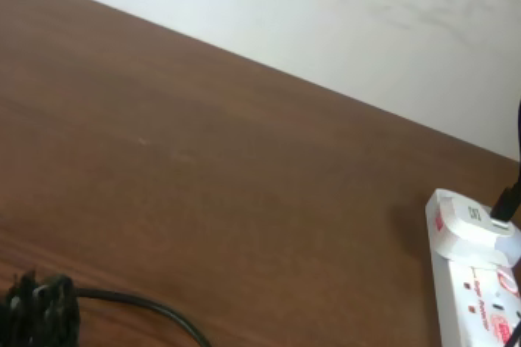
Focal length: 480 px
Looking at this frame, how far are the fingertips from the white adapter seen at column 477, row 244? Round it. Say it as you would aloud. thirty centimetres
